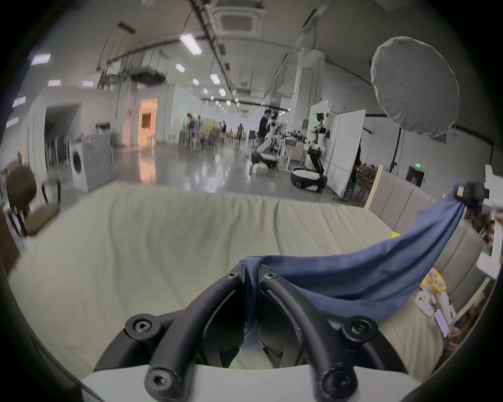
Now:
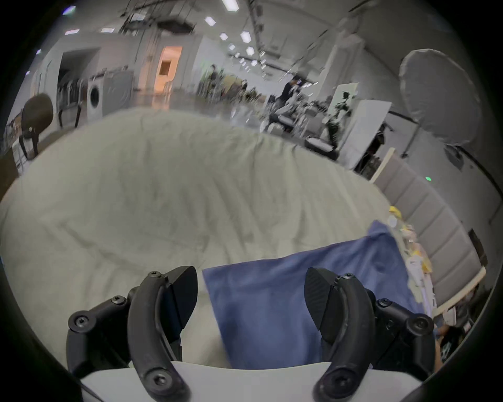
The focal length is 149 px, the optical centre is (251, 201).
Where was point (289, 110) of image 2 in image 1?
[269, 145]
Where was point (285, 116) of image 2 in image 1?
[267, 153]
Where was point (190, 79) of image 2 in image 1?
[171, 130]
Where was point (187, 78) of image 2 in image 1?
[168, 130]
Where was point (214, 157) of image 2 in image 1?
[183, 269]
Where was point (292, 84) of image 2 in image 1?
[267, 118]
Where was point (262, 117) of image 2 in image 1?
[245, 157]
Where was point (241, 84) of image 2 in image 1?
[220, 126]
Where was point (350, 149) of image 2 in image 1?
[336, 169]
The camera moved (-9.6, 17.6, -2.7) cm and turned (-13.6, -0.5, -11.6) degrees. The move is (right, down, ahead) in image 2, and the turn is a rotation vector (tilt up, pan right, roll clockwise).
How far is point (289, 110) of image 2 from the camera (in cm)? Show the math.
In image 1: (269, 145)
Lens distortion: too large to triangulate
Depth by eye ~ 334.2 cm
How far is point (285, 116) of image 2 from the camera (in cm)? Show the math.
In image 1: (267, 153)
Lens distortion: too large to triangulate
Depth by eye ~ 344.6 cm
